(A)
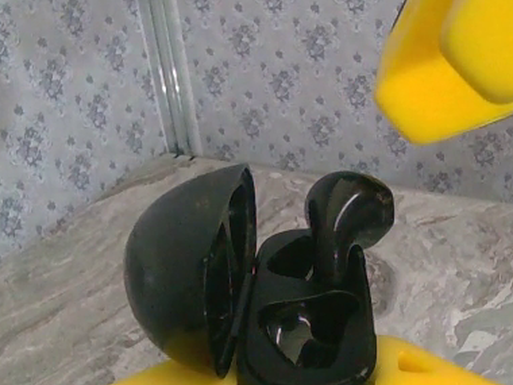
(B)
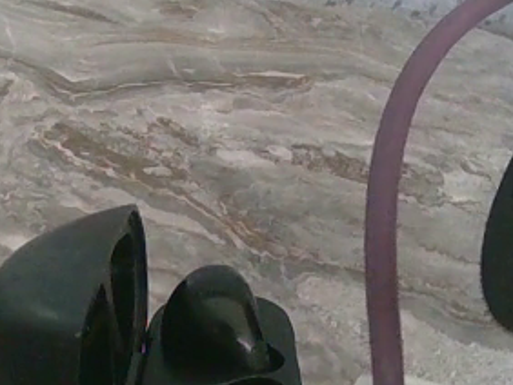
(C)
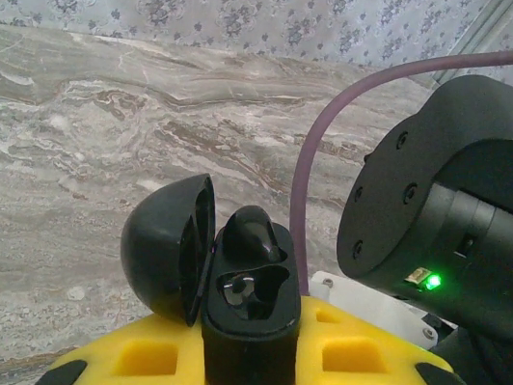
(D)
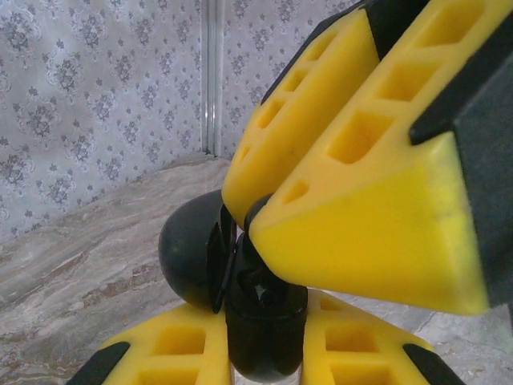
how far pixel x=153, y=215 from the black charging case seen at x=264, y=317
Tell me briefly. The 3D distance between pixel x=153, y=215 and the black charging case seen at x=264, y=317 comes to 553 mm.
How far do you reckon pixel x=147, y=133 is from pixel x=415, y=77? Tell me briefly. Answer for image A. In the real scene, pixel x=147, y=133 and pixel x=415, y=77 are separated by 762 mm, point to point.
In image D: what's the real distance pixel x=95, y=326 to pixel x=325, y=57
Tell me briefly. A straight line from pixel x=95, y=326 to pixel x=325, y=57 would be 415 mm long.
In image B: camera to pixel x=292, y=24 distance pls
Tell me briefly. Pixel x=292, y=24 is at a depth of 605 mm.
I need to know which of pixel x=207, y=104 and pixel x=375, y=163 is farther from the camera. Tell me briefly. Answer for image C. Of pixel x=207, y=104 and pixel x=375, y=163, the more remote from the camera is pixel x=207, y=104.
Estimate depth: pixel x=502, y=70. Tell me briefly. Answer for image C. The depth of pixel x=502, y=70 is 778 mm.
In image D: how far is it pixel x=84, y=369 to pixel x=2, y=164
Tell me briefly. The 3D distance between pixel x=84, y=369 and pixel x=2, y=164 comes to 559 mm.
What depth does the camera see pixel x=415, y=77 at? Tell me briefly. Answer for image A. From the lens, pixel x=415, y=77 is about 107 mm away.
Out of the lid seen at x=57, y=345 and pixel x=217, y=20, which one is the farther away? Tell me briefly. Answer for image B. Looking at the lid seen at x=57, y=345 and pixel x=217, y=20, the one further back is pixel x=217, y=20.
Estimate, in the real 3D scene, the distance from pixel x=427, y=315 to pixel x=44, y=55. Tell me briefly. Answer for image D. Straight-line distance, pixel x=427, y=315 to pixel x=44, y=55: 687 mm.
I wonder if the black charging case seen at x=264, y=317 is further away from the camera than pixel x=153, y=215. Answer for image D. Nope.
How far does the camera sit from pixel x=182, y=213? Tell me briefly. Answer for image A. Looking through the camera, pixel x=182, y=213 is about 79 mm away.
